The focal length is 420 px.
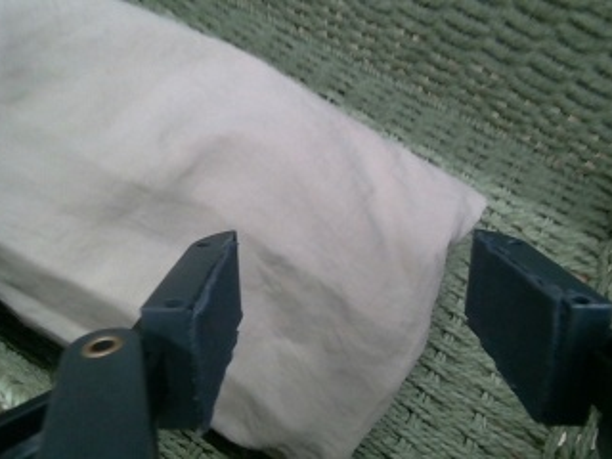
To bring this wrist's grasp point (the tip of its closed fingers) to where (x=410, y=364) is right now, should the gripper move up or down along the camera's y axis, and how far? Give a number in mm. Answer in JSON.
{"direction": "down", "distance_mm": 43}

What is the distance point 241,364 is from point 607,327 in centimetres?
12.2

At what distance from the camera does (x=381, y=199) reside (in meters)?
0.17

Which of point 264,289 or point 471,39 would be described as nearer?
point 264,289

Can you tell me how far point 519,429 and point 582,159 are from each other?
16.5 cm

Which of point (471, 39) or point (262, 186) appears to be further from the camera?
point (471, 39)

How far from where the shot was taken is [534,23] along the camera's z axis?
0.682ft

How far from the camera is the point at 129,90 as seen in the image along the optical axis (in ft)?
0.58

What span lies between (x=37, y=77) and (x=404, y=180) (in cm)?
15.9

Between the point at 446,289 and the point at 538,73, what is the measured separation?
0.13 meters

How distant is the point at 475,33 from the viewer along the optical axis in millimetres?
229

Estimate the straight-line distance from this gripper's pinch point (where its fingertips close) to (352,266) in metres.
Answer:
0.05

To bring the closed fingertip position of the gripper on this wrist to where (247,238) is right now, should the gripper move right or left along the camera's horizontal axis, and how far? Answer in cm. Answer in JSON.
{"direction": "left", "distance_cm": 3.5}

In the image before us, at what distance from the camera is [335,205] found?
165 mm

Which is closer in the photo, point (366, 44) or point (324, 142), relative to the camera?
point (324, 142)

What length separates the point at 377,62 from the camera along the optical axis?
0.28 metres

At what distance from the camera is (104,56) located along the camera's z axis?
0.18m

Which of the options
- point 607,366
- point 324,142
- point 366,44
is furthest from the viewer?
point 366,44

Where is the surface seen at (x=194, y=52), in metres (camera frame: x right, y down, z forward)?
(-0.052, -0.082, 0.194)

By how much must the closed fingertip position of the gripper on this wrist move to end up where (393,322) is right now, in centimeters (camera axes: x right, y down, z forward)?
(2.0, 2.8, 4.0)

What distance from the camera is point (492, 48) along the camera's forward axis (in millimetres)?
230

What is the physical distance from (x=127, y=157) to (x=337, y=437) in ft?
0.44

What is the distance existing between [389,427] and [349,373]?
59 millimetres

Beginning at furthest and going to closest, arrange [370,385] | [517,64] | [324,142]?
[517,64]
[324,142]
[370,385]

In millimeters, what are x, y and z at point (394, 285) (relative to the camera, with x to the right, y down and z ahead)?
(34, 21, 156)

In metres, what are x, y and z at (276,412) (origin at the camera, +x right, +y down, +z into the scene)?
(-0.011, 0.067, 0.153)

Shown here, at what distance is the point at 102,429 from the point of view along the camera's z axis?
0.159 ft
